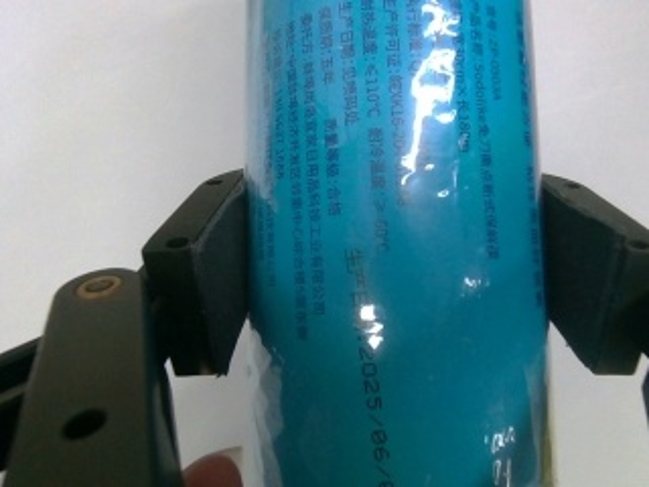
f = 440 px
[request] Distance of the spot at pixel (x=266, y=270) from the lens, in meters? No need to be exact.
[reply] 0.08
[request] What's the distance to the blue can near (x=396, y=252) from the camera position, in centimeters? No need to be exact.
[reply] 7
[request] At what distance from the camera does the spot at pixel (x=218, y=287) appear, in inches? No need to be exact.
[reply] 3
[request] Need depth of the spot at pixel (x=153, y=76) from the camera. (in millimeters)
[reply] 191
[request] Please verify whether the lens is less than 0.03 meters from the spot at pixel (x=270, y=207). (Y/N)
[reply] N
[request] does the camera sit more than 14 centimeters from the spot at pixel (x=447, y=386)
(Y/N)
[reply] N
